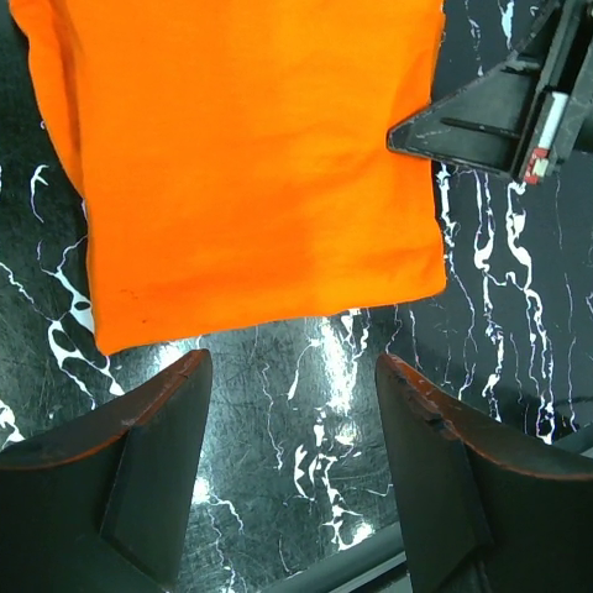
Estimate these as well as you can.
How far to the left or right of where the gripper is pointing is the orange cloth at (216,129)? Left by 4.2 centimeters.
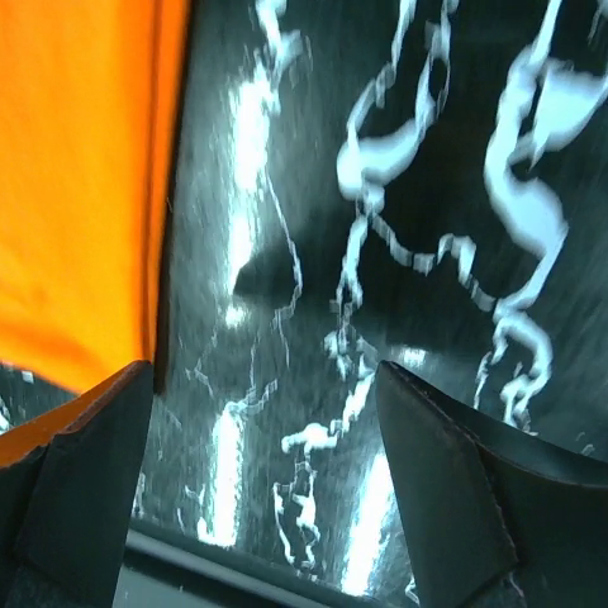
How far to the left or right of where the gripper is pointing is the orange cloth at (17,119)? Left by 8.0 centimeters.
